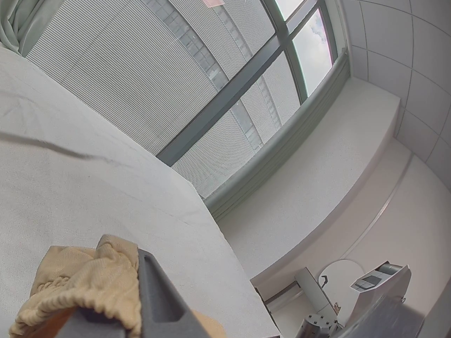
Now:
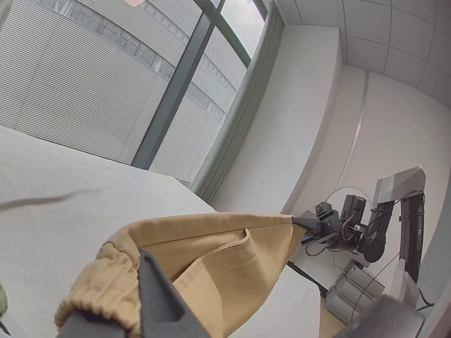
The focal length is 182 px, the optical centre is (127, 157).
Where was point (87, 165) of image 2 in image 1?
[115, 138]
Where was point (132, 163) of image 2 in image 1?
[157, 154]
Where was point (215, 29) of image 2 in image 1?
[282, 55]
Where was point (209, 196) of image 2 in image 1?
[219, 215]
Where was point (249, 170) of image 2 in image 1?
[266, 205]
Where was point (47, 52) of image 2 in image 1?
[112, 21]
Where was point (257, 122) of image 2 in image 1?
[291, 162]
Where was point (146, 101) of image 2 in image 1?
[193, 100]
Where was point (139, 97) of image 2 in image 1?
[186, 93]
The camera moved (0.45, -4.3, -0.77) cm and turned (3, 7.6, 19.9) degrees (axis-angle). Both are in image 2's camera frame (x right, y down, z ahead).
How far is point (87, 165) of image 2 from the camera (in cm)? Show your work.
Same point in image 1: (115, 138)
Lens distortion: small
With the camera's turn undone = (115, 138) rotated by (-3, -7.6, -19.9) degrees = (87, 157)
Shift in y = 157 - 165 = -8 px, too small to triangulate
Depth ≈ 98.2 cm
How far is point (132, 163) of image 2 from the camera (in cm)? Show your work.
Same point in image 1: (157, 154)
Lens distortion: small
With the camera's turn undone = (157, 154) rotated by (-3, -7.6, -19.9) degrees = (132, 158)
Shift in y = 158 - 163 = -5 px, too small to triangulate
Depth ≈ 161.4 cm
